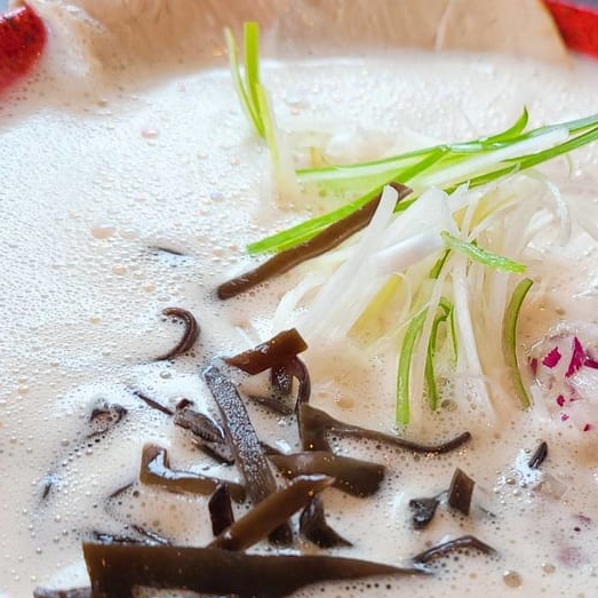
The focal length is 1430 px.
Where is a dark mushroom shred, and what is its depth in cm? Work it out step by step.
Position in the image: (212, 573)
Endpoints: (89, 575), (424, 571)
Size in pixels = √((424 - 89)² + (575 - 571)²) = 335 px
True size ≈ 5.0 cm
Distance from the camera = focal length · true size / size in pixels = 1430 · 5.0 / 335 = 21.3 cm
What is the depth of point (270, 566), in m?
0.22
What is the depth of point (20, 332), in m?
0.25
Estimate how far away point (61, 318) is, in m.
0.25
